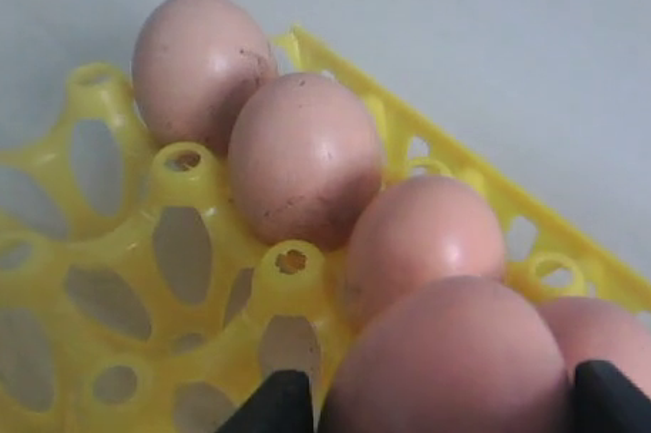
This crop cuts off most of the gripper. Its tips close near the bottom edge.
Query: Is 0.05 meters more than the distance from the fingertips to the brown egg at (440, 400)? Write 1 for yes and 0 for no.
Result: 1
